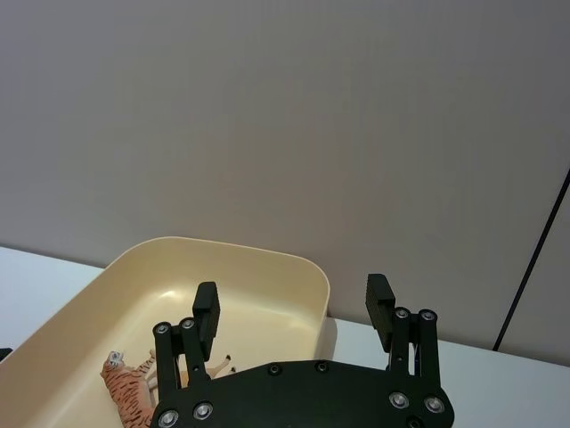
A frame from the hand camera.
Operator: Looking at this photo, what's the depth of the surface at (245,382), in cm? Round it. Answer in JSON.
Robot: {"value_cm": 11}
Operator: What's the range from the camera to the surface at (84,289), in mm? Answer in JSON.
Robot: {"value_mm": 353}
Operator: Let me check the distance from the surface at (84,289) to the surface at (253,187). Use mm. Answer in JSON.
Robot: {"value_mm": 201}
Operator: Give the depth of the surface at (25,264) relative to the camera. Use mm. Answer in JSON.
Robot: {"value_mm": 530}
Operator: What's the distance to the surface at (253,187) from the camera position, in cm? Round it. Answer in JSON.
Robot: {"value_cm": 34}
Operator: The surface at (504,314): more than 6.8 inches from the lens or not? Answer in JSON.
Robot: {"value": true}
